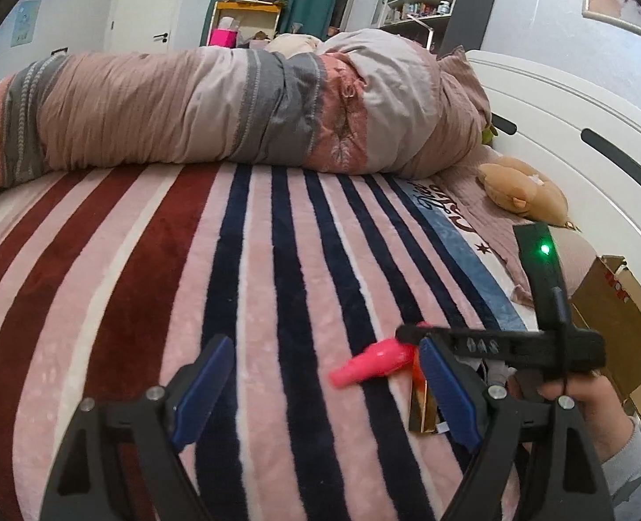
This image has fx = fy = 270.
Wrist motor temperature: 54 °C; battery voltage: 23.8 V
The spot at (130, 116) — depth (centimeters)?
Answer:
32.0
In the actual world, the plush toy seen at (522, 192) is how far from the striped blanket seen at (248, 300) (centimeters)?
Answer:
54.9
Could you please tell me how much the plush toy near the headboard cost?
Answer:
I'm sorry, but I can't tell its price from a photo.
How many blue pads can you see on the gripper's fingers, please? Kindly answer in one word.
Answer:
Two
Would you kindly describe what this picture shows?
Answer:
It shows a bed with a striped cover and a bundled duvet, with a black gripper in the foreground and a hand at the right near a bright pink object.
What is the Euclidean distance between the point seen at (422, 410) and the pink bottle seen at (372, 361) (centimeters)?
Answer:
6.8
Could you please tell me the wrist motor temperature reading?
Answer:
It is 54 °C.
